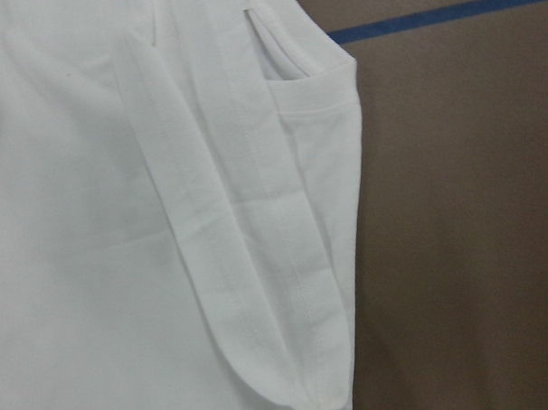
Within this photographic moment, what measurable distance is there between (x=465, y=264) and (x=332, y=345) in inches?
3.34

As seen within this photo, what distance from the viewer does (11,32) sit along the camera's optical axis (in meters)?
0.281

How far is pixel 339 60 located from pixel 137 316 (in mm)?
194

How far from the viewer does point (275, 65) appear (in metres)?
0.254

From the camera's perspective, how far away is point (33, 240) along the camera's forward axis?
25.9 cm

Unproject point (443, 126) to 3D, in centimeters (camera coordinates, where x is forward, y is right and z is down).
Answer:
(24.3, 9.9, -4.6)

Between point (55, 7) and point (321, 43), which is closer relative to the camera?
point (321, 43)

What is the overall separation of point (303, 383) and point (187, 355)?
0.218 feet

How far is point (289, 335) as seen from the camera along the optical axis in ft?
0.742

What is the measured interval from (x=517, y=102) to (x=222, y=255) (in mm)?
191

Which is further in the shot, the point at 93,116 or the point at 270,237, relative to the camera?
the point at 93,116

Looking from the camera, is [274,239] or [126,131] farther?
[126,131]

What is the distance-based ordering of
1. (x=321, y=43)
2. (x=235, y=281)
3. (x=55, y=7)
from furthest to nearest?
(x=55, y=7) → (x=321, y=43) → (x=235, y=281)

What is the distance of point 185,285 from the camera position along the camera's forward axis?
241 millimetres

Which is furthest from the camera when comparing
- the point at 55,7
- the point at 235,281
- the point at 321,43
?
the point at 55,7

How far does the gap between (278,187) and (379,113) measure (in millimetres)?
75

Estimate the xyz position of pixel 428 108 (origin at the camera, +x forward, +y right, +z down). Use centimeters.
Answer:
(24.6, 9.1, -5.7)

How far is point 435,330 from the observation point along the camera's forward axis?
22.2 cm

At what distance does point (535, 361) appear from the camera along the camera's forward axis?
0.700ft

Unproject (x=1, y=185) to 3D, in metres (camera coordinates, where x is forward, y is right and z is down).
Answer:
(0.268, -0.174, -0.012)

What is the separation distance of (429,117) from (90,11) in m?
0.228

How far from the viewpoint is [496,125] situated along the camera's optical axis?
0.787ft

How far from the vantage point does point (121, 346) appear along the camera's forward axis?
0.792ft
